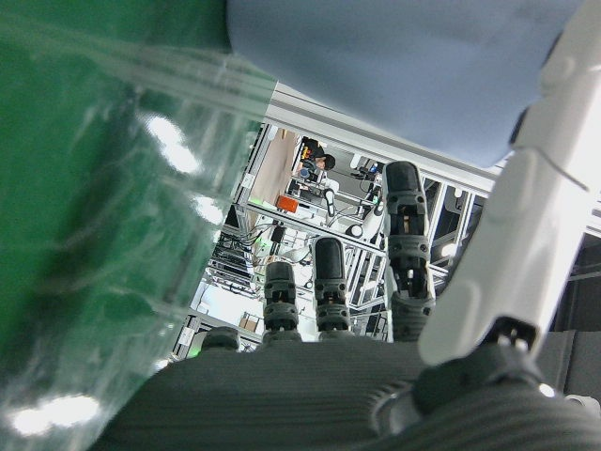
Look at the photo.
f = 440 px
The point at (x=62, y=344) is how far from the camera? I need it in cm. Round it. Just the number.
11
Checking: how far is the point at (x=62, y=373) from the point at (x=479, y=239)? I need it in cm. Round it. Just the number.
11
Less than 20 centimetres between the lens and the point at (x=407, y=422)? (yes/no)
Yes
